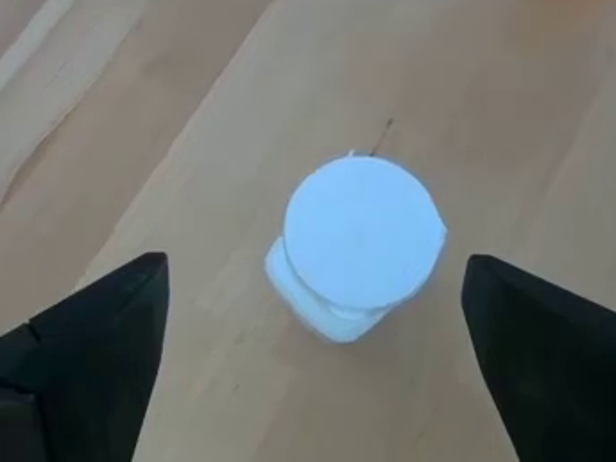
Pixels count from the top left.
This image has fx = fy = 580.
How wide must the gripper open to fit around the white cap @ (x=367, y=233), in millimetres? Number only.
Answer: 39
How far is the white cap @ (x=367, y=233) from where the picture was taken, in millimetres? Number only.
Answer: 145
